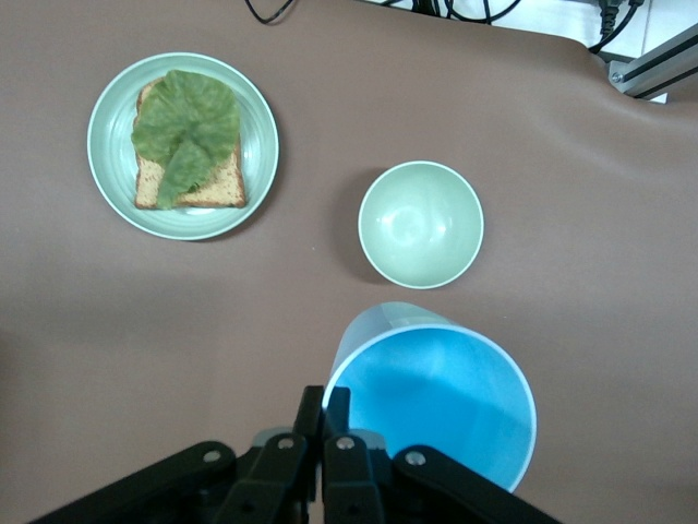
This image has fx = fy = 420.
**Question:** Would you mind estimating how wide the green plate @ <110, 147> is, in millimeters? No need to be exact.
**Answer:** about 199 mm

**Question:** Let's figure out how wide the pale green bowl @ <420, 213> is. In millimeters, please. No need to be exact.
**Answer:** about 134 mm

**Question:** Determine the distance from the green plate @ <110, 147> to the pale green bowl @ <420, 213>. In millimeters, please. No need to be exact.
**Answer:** about 347 mm

